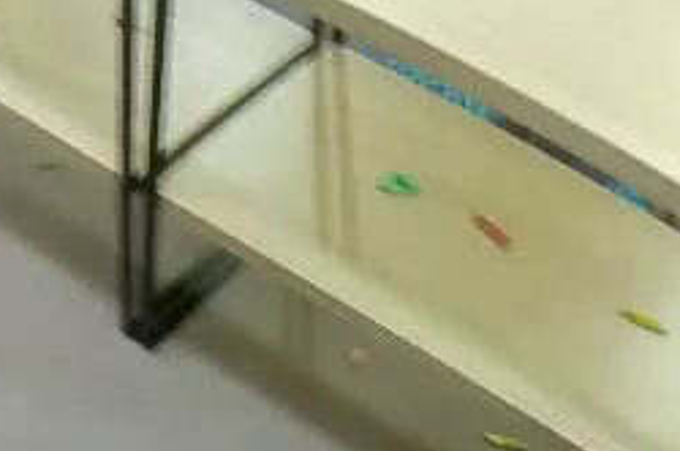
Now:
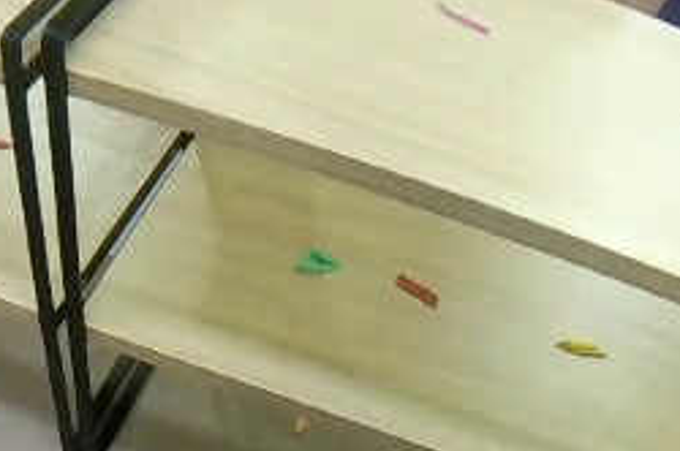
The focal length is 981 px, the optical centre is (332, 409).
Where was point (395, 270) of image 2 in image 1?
[475, 208]
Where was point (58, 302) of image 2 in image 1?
[142, 171]
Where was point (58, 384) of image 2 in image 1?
[125, 257]
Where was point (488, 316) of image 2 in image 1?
[558, 272]
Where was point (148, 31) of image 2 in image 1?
out of view
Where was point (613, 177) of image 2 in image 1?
out of view
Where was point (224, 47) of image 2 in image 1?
out of view
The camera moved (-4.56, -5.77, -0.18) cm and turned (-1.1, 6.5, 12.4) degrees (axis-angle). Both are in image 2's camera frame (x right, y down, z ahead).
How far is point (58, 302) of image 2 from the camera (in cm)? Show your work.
In image 1: (142, 171)
Lens distortion: too large to triangulate
Estimated depth ≈ 52.5 cm
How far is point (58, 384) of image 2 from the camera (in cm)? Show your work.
In image 1: (125, 257)
Lens distortion: too large to triangulate
Estimated depth ≈ 58.3 cm
